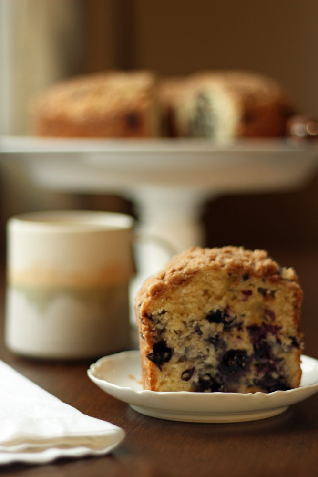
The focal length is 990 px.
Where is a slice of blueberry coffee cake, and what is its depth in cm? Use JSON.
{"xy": [220, 323], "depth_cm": 52.1}
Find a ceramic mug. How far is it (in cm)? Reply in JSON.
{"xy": [69, 283], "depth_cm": 63.7}
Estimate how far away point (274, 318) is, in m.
0.527
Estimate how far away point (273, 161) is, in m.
0.834
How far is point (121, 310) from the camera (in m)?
0.655
